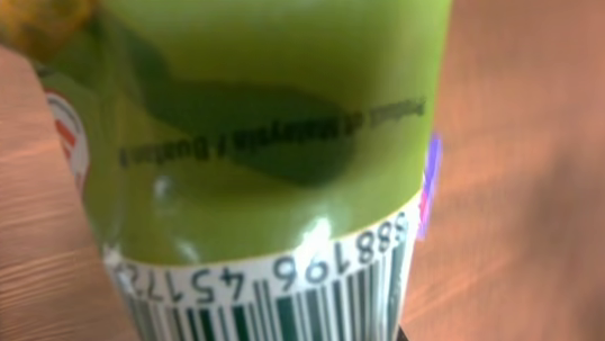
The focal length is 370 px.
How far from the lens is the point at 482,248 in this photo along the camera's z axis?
50.0 centimetres

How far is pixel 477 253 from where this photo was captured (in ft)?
1.632

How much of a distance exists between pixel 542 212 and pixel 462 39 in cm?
27.2

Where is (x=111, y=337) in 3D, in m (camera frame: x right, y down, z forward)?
(-0.198, 0.172, 0.373)

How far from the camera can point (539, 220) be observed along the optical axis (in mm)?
529

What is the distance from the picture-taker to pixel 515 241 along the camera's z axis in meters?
0.516

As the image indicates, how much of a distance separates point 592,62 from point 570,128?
0.400 ft

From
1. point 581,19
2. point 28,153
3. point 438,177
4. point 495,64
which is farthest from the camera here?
point 581,19

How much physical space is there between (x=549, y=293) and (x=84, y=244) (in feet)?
1.972

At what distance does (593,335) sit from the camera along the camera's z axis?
1.765 ft

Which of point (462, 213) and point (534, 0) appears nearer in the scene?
point (462, 213)

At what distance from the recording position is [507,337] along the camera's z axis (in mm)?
500

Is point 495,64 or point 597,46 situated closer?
point 495,64

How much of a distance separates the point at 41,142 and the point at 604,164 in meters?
0.765

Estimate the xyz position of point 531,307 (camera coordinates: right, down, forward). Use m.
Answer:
(0.316, 0.190, 0.514)

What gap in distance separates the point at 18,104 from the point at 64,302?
0.210 m

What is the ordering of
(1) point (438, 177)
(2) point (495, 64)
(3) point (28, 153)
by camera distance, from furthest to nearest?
1. (2) point (495, 64)
2. (1) point (438, 177)
3. (3) point (28, 153)

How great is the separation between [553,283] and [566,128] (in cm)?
22.8

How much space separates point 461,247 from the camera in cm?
49.2

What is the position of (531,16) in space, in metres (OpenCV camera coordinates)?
(0.348, -0.235, 0.557)

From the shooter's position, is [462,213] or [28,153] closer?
[28,153]

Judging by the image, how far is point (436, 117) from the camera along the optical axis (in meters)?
0.497

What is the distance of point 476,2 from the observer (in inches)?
20.91
